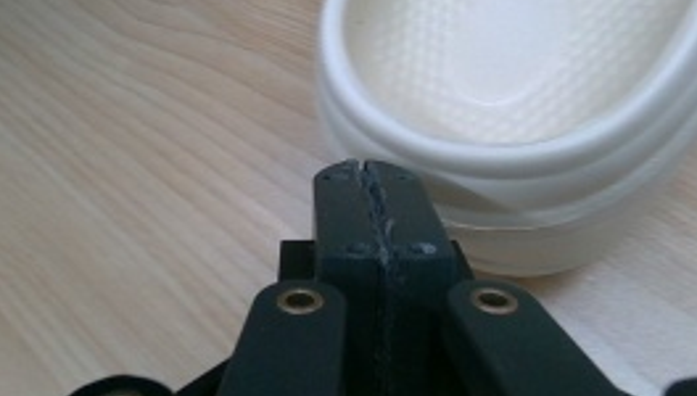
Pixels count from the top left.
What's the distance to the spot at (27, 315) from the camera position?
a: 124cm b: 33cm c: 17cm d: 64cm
c: 17cm

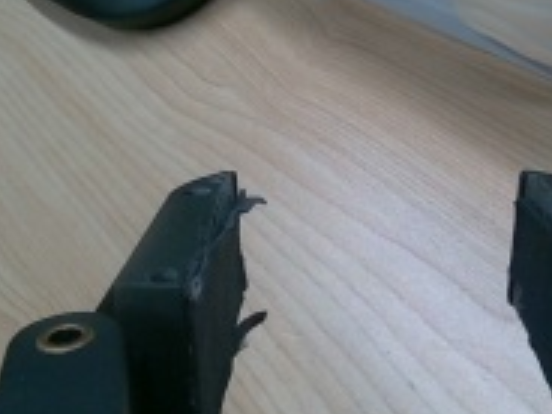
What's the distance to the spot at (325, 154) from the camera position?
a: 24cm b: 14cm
a: 24cm

